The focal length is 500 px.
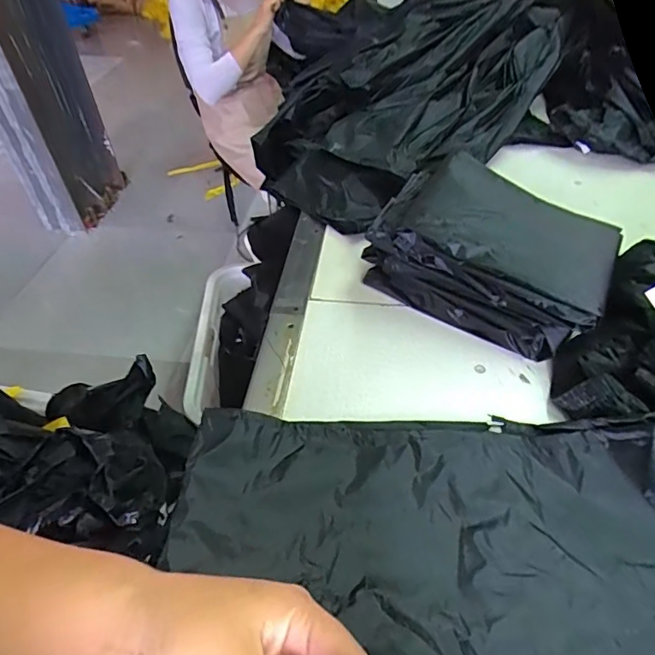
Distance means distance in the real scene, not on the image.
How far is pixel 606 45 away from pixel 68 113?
1606 mm

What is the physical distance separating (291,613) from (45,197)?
2.152m

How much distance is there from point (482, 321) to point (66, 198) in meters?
1.842

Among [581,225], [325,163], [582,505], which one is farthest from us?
[325,163]

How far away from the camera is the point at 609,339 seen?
630 mm

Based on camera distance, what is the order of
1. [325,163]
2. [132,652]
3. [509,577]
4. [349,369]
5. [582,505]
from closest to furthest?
[132,652] < [509,577] < [582,505] < [349,369] < [325,163]

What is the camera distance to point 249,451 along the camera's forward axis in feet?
1.745

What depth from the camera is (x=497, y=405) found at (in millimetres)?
593

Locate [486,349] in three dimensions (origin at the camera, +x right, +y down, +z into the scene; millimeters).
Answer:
(215, 30, 671)

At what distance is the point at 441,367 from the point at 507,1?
1.079 m

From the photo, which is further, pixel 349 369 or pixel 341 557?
pixel 349 369

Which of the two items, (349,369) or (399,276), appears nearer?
(349,369)

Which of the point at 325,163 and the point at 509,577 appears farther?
the point at 325,163

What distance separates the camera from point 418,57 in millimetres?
1203

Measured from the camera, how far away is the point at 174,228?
2457 mm

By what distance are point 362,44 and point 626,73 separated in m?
0.619

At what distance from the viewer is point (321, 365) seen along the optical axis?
2.137ft

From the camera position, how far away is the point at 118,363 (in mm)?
1856

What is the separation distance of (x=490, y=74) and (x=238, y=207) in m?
1.646

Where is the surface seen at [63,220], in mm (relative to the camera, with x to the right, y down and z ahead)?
(-1104, -449, 2076)

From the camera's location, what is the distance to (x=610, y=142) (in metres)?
1.004

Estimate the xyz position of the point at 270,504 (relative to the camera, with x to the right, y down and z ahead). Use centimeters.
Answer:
(-5.7, 17.8, 49.7)

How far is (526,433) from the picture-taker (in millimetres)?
567
